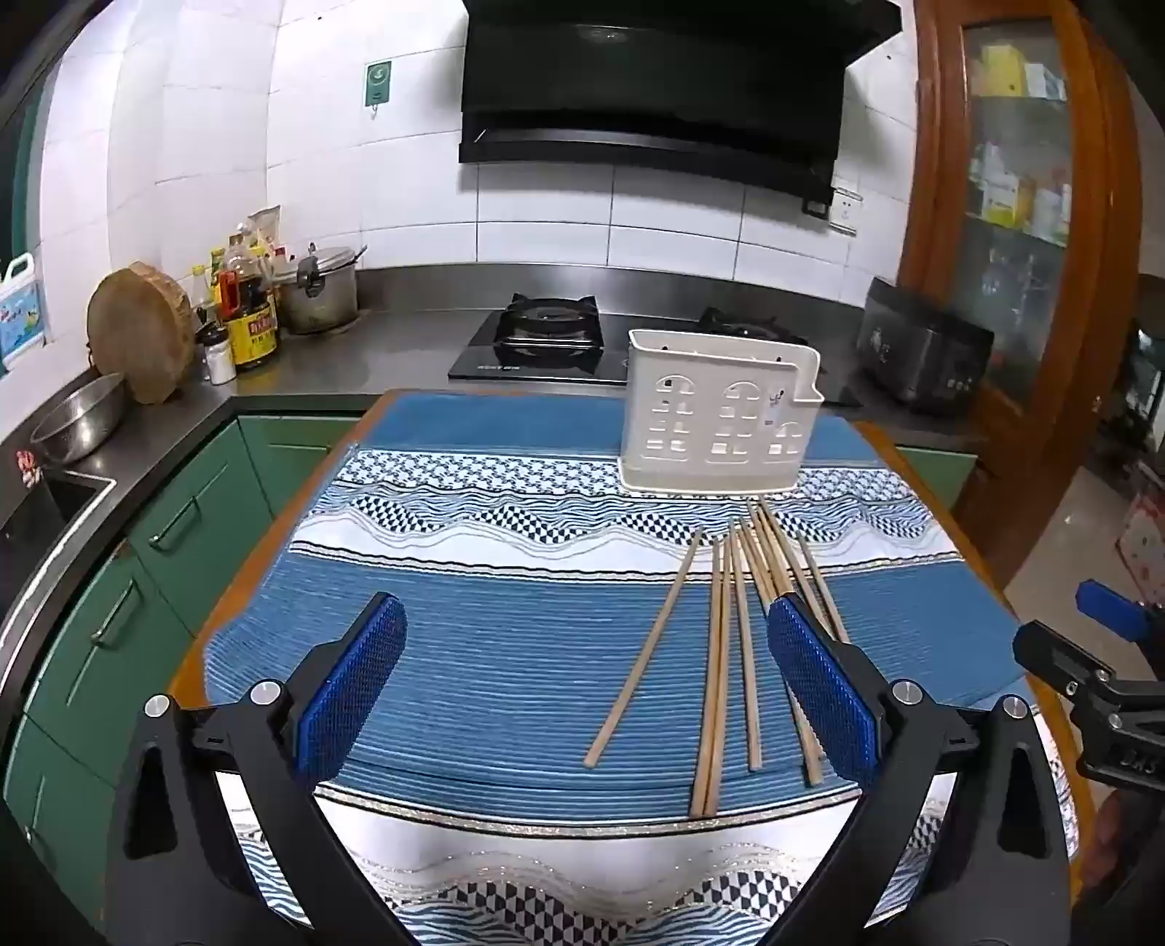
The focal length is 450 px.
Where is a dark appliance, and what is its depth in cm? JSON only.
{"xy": [928, 356], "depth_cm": 67.8}
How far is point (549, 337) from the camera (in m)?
0.832
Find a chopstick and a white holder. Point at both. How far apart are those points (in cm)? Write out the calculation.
Chopstick: pixel (673, 592), depth ~ 32.3 cm
White holder: pixel (721, 412), depth ~ 38.9 cm
Offset across the image ~ 15.4 cm
Depth offset = 38.9 - 32.3 = 6.6 cm
Total distance = sqrt(offset across the image**2 + depth offset**2) = sqrt(15.4**2 + 6.6**2) = 16.8 cm
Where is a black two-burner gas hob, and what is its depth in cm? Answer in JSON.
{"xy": [536, 340], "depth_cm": 82.6}
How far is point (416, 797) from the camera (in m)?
0.187
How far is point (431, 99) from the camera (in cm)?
76.8
